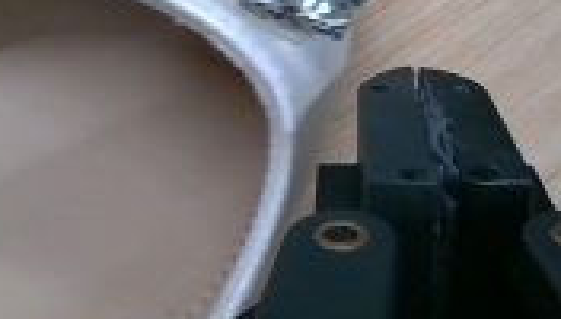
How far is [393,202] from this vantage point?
3.12 inches

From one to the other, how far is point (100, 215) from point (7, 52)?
1.33 inches

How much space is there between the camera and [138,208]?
12.2 centimetres

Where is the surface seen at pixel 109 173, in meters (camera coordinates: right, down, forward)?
(-0.029, 0.002, 0.123)

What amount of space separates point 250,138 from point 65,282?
39mm

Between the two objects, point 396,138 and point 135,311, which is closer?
point 396,138

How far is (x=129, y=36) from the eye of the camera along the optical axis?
0.131 m

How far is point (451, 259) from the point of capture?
0.081 m

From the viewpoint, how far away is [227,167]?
127 millimetres

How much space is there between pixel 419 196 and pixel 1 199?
0.240 feet

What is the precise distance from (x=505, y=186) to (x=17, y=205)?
8.0cm

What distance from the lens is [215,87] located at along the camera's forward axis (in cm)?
13.1

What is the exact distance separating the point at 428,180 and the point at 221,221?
53 mm

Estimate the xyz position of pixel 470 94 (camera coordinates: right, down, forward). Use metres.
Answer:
(0.028, -0.010, 0.099)

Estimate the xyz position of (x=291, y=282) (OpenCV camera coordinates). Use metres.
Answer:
(0.001, 0.012, 0.067)

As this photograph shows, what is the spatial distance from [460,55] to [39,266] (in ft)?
0.296

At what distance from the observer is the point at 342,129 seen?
123 mm

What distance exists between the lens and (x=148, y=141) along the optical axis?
0.126 metres

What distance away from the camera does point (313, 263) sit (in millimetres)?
70
